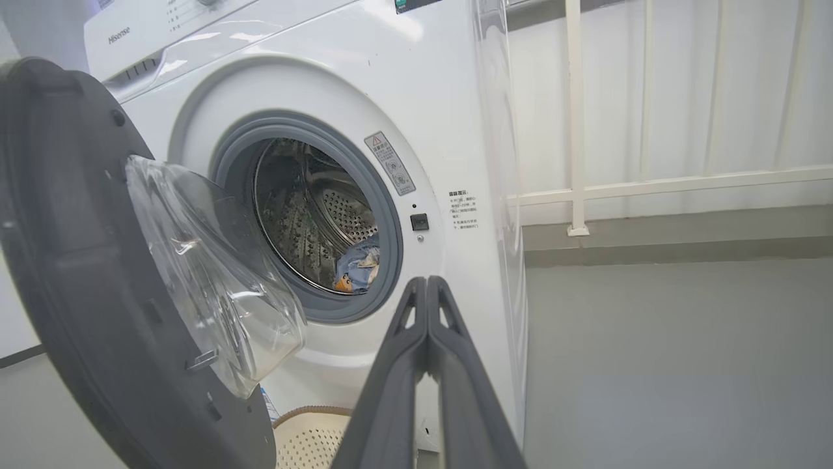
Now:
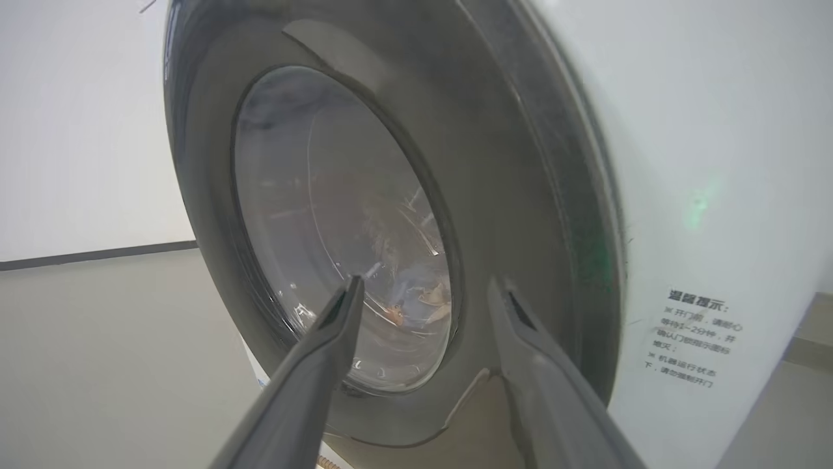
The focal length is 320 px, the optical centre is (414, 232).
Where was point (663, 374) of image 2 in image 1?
[461, 229]
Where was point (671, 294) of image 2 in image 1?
[449, 194]
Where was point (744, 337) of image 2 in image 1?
[477, 201]
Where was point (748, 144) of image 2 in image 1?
[449, 133]
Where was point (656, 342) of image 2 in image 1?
[453, 216]
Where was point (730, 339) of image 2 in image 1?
[474, 203]
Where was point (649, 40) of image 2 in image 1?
[410, 105]
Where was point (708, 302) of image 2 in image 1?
[461, 192]
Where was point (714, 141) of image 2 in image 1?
[439, 134]
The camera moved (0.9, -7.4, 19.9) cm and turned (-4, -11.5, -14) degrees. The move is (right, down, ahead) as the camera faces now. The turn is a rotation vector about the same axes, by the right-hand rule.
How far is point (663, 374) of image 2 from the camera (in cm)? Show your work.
Same point in image 1: (461, 229)
Lens distortion: small
With the camera's turn undone = (461, 229) rotated by (4, 11.5, 14) degrees = (531, 226)
Shift in y = 226 − 374 = -148 px
Pixels from centre = 226 − 232 = -6 px
Depth = (focal length × move down − pixels from centre × move ahead) / shift = (320 × (-7.4) − (-6) × 19.9) / (-148) = (-2368 − (-119.4)) / (-148) = -2248.6 / (-148) = 15.2 cm
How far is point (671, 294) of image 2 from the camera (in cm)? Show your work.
Same point in image 1: (449, 194)
Lens distortion: small
With the camera's turn undone = (449, 194) rotated by (4, 11.5, 14) degrees = (528, 187)
Shift in x = 528 − 671 = -143 px
Pixels from centre = 528 − 414 = 114 px
Depth = (focal length × move right − pixels from centre × move ahead) / shift = (320 × 0.9 − 114 × 19.9) / (-143) = (288 − 2268.6) / (-143) = -1980.6 / (-143) = 13.9 cm
